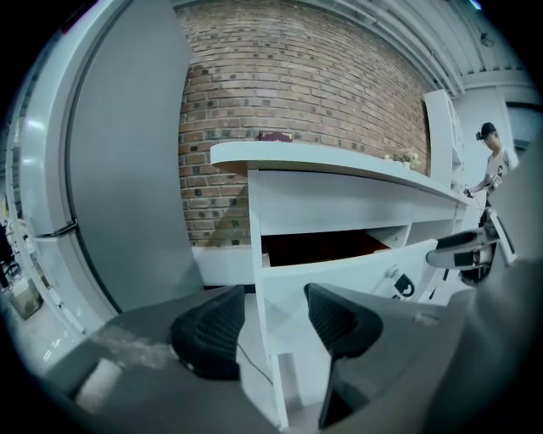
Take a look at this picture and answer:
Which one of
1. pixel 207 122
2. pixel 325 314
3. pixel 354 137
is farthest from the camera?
pixel 354 137

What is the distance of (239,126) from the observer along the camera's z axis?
0.539 m

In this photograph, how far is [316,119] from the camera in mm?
581

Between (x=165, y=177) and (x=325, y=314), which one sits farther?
(x=165, y=177)

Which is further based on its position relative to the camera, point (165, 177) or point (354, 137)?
point (354, 137)

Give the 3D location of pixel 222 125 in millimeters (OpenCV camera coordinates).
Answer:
(-261, -467, 523)

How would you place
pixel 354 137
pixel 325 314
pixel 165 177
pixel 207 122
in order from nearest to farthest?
1. pixel 325 314
2. pixel 165 177
3. pixel 207 122
4. pixel 354 137

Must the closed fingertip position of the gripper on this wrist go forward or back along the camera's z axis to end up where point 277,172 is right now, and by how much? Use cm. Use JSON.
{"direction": "forward", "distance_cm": 2.2}

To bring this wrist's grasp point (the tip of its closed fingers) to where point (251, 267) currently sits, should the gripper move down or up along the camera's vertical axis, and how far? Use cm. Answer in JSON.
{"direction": "down", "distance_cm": 23.7}

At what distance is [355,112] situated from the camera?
58.9 centimetres

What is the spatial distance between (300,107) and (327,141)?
24.3 cm

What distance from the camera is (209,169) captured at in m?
0.577

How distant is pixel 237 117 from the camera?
0.521 m

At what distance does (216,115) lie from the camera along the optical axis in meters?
0.500

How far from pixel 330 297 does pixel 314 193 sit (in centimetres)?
11.1

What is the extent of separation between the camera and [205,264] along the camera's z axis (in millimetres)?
695

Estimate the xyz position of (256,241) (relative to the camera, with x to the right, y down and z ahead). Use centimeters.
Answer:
(-2.3, 2.6, 15.2)

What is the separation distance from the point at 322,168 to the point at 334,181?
0.160 feet

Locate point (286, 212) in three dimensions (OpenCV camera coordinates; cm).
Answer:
(1.2, -0.9, 14.7)

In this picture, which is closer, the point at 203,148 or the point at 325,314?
the point at 325,314

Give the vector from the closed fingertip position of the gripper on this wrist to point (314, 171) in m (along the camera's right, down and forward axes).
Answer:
(0.036, -0.108, 0.026)

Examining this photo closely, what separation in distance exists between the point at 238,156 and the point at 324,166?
0.213ft

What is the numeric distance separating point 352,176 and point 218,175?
61.4 cm

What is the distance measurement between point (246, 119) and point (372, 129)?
824 millimetres

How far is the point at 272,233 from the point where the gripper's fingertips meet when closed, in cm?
5.8

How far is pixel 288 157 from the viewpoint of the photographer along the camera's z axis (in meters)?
0.074

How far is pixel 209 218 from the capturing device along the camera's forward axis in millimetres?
650
